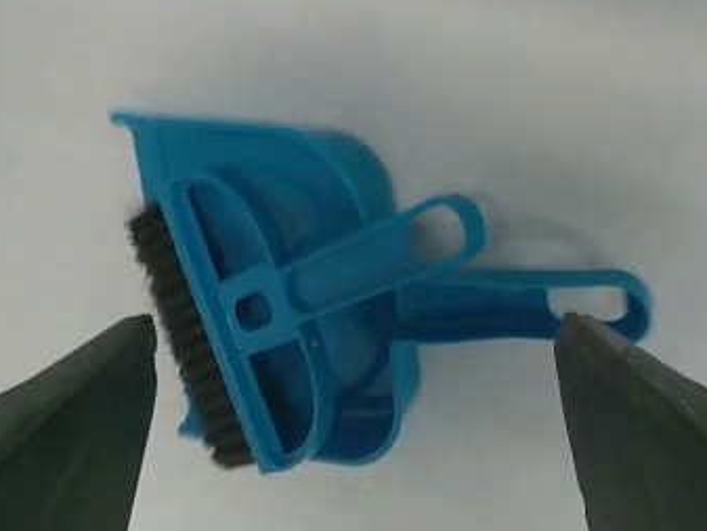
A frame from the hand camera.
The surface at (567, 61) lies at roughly 218 mm from the camera.
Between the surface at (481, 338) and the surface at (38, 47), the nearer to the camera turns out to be the surface at (481, 338).
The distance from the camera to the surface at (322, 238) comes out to 254 mm.
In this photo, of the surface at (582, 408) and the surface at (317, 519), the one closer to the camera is the surface at (582, 408).
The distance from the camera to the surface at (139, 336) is 135 mm.
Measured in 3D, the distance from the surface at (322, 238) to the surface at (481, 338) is 57 mm.
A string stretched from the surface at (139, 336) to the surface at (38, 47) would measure 221 mm.
